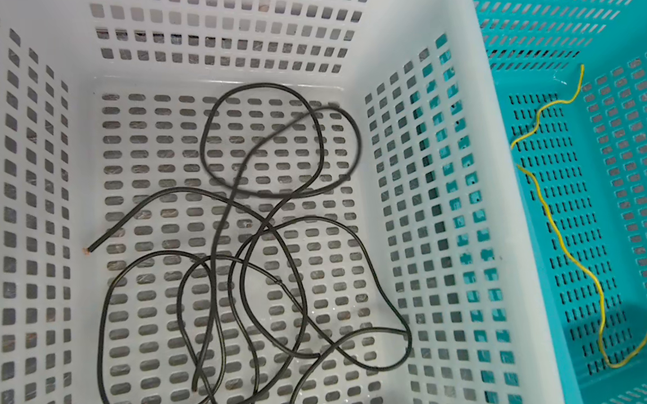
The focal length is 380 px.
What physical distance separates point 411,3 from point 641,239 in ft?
1.003

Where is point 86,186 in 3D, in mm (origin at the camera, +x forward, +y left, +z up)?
(228, 144, 8)

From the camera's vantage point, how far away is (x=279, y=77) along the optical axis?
0.928 ft

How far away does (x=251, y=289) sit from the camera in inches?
9.56

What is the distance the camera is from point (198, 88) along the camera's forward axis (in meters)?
0.267

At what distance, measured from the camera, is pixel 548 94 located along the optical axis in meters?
0.394

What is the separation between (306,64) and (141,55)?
11.0 centimetres

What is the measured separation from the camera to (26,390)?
16.5 centimetres

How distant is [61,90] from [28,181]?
64mm

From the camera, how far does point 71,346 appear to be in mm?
201

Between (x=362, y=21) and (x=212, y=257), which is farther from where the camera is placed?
(x=362, y=21)

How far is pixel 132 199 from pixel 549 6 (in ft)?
1.094

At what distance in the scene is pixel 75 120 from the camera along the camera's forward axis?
0.235 meters

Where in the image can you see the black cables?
(203, 259)

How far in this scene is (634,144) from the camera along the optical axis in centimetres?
36.3

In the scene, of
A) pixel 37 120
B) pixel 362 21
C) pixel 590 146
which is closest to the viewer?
pixel 37 120

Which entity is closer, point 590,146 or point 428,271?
point 428,271

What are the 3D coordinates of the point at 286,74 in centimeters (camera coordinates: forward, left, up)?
(28.3, 2.8, 8.6)
